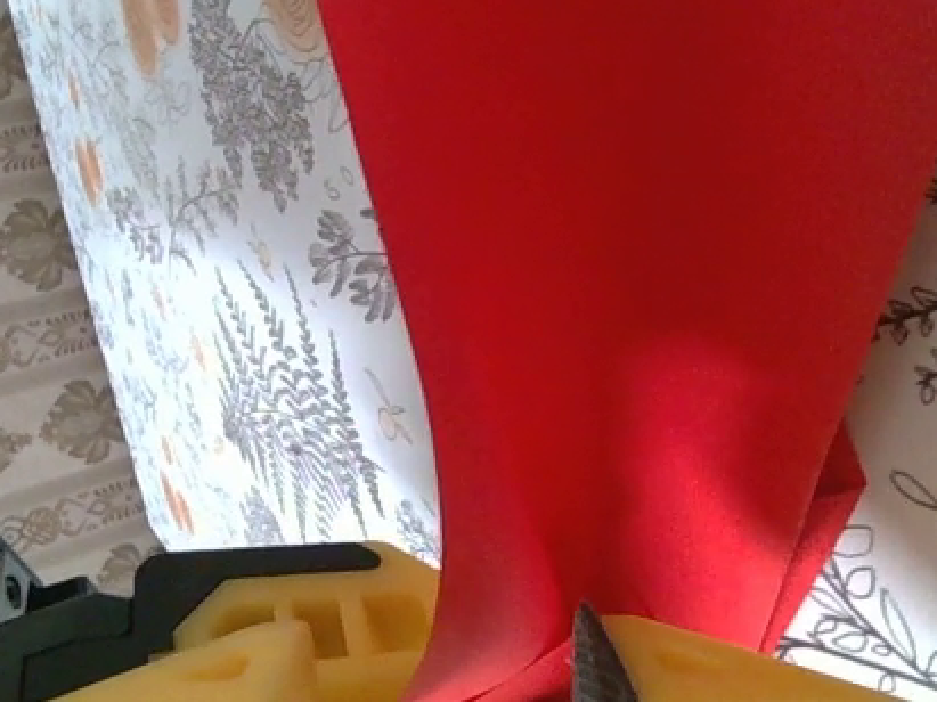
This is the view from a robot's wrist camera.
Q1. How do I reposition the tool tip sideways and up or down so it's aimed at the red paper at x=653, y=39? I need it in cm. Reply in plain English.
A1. To face the red paper at x=653, y=39 head-on, the hand should translate 1.8 cm to the right and 6.1 cm up.

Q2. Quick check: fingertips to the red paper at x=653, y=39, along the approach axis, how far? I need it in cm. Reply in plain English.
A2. In the gripper's forward direction, the gap from the tips to the red paper at x=653, y=39 measures 1.2 cm.

